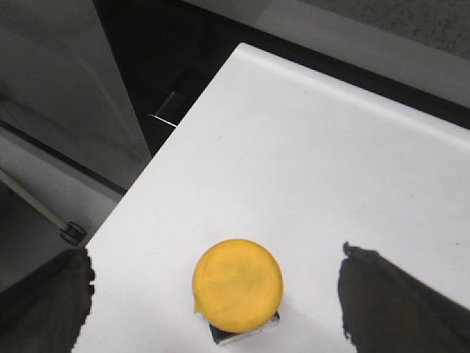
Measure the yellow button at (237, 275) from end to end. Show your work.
True size ≈ 3.8 cm
Opposite edges: (237, 239), (237, 332)
Apparent size = 332 - 239 = 93 px
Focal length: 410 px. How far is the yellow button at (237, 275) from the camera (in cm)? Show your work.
Distance = focal length × true size / apparent size = 410 × 3.8 / 93 = 16.8 cm
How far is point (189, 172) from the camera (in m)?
0.280
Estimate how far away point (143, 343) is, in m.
0.230
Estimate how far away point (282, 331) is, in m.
0.229
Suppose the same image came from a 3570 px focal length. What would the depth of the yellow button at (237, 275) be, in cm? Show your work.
Distance = focal length × true size / apparent size = 3570 × 3.8 / 93 = 145.9 cm
